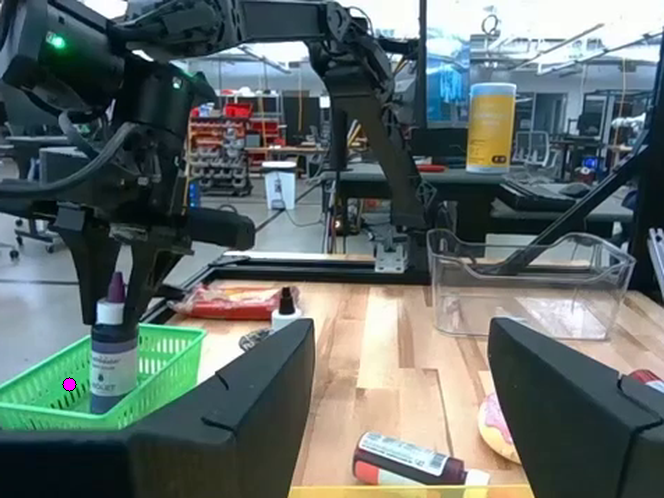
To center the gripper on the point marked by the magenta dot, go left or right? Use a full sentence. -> Relative to the gripper, the point marked by the magenta dot is on the left.
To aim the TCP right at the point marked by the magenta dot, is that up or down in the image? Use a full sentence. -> Per the wrist feed, pointing the jaws at the point marked by the magenta dot needs a move down.
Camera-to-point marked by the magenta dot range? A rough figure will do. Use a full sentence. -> Measured from the camera, the point marked by the magenta dot is 40 cm away.
